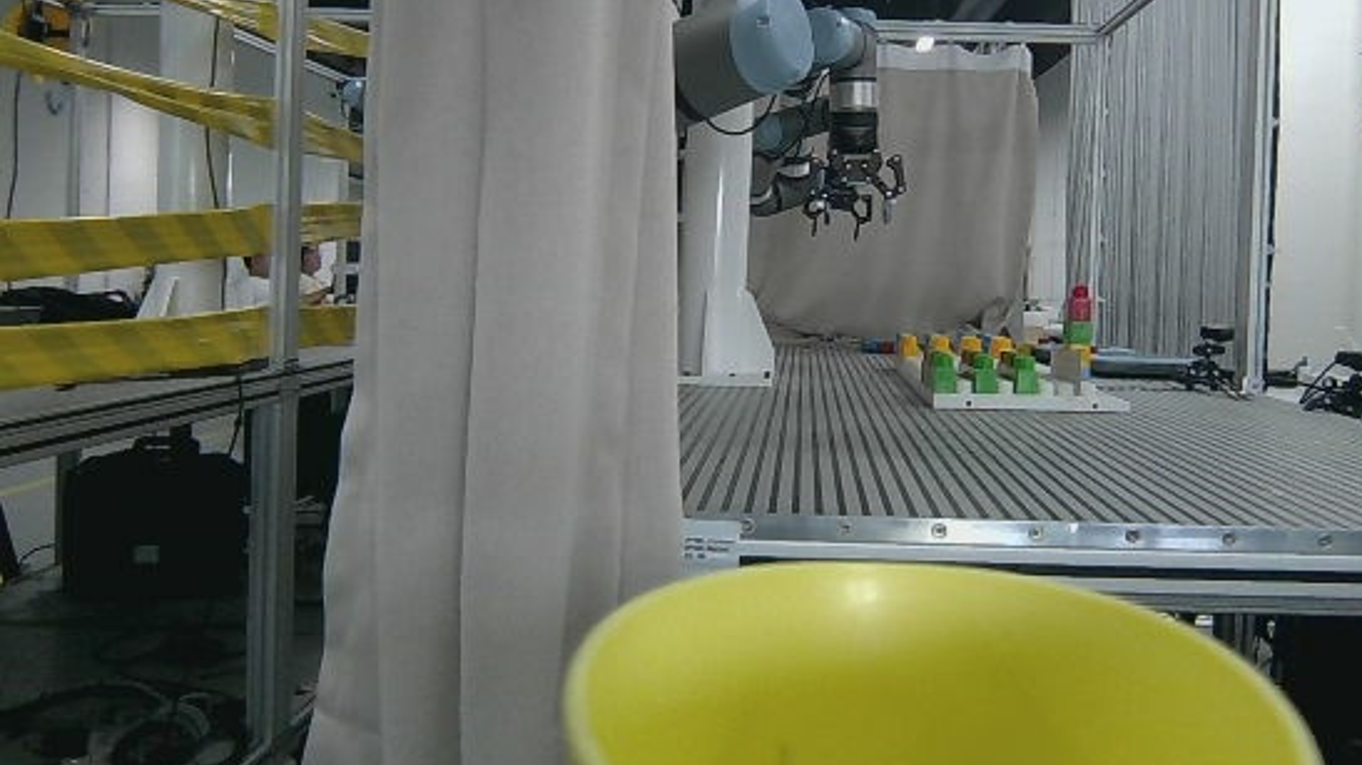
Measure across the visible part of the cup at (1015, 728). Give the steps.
Physical size ≈ 7.8 cm
Endpoints: (568, 728), (1303, 728)
Size in the image = 1303 - 568 = 735 px
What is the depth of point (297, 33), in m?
2.115
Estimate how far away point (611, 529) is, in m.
0.918
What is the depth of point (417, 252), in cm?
87.7
